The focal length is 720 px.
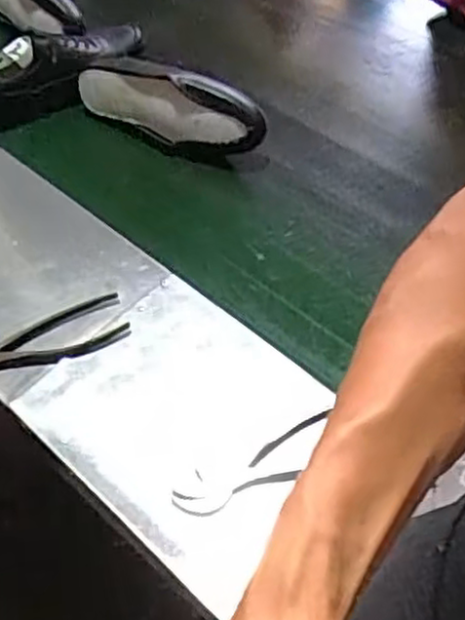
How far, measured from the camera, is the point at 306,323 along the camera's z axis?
793 millimetres

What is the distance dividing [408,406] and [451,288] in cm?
6.6

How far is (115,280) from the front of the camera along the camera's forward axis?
0.805 m

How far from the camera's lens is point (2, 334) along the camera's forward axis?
774 millimetres

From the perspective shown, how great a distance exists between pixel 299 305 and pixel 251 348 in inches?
3.42

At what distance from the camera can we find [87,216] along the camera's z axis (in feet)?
2.882

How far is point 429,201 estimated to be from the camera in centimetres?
91.2

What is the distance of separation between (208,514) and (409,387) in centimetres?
35.4

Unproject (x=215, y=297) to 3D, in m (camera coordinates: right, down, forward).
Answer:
(-0.018, -0.014, 0.810)

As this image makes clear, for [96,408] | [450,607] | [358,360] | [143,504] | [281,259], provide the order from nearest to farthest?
[358,360]
[450,607]
[143,504]
[96,408]
[281,259]

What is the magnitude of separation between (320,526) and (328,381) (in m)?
0.441

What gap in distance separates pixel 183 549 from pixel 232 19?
94.1 centimetres

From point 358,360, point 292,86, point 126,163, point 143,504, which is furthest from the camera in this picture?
point 292,86

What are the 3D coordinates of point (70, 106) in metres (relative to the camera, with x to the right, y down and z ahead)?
(-0.234, -0.294, 1.037)

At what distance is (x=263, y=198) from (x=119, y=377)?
0.320 meters

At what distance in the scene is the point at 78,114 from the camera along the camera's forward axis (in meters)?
1.031

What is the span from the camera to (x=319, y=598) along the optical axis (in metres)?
0.282

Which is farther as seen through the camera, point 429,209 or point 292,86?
point 292,86

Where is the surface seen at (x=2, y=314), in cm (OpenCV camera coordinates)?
(-24.9, 0.4, 79.2)

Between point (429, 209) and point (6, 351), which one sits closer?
point (6, 351)

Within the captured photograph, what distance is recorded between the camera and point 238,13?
4.051 ft

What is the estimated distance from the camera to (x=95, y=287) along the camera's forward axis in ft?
2.636

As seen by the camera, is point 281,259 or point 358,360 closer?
point 358,360
